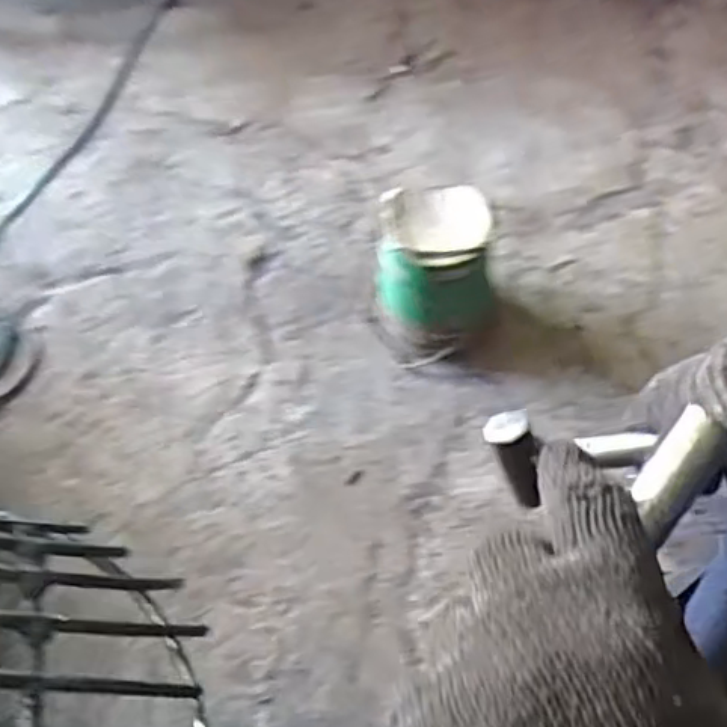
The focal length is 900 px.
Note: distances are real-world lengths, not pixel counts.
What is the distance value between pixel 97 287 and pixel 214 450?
0.41 meters

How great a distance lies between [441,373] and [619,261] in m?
0.42

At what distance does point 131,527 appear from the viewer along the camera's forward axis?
1375mm

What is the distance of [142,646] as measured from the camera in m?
1.21

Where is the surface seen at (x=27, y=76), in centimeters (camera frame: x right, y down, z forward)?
(-70.4, -60.1, 197.2)

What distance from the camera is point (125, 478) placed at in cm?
142.0

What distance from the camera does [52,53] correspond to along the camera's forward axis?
2.01 m

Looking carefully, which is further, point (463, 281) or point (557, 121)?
point (557, 121)

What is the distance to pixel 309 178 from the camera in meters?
1.77

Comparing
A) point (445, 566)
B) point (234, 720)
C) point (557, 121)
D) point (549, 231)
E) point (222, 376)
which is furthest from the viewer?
point (557, 121)

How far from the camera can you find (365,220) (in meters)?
1.72

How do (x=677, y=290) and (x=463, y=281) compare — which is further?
(x=677, y=290)

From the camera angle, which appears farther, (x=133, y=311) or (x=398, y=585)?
(x=133, y=311)

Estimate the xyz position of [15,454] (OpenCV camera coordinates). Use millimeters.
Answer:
(-545, 145, 1430)

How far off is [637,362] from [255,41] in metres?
1.14

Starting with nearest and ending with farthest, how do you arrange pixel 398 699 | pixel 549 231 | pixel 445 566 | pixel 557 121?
pixel 398 699, pixel 445 566, pixel 549 231, pixel 557 121

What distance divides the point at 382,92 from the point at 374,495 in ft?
3.03

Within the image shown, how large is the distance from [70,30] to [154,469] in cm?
112.8

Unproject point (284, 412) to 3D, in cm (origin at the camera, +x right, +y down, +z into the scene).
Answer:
(-13.0, 8.2, 148.8)

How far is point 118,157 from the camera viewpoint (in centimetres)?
182.9

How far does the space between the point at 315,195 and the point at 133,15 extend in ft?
2.29

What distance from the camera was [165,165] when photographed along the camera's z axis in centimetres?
184.6

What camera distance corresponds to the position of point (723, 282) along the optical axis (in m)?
1.59
